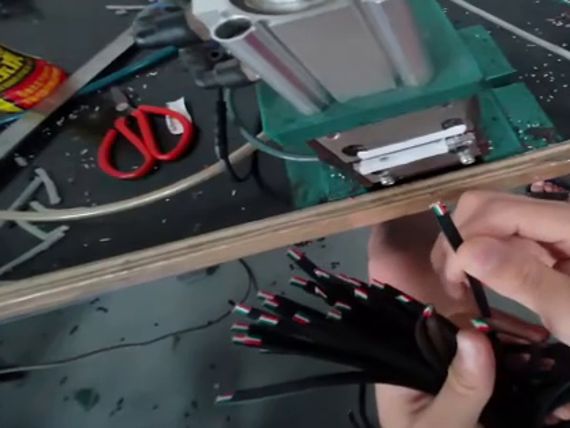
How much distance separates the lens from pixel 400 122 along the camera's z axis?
0.18 meters

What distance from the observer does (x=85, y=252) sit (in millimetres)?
383

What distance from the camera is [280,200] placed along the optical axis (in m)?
0.35

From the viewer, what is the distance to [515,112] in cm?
24.7

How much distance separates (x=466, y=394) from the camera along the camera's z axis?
0.21 meters

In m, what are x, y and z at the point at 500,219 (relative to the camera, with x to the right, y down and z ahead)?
(0.085, 0.006, 0.164)

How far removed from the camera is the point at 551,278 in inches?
6.34

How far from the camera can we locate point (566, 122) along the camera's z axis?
0.819 feet

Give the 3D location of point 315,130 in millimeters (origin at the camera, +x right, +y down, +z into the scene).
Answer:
(9, -39, 154)

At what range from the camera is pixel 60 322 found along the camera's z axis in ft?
4.64

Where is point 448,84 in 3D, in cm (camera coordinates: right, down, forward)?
(5.2, -5.6, 12.9)

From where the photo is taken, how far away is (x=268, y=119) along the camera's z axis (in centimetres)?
15.7
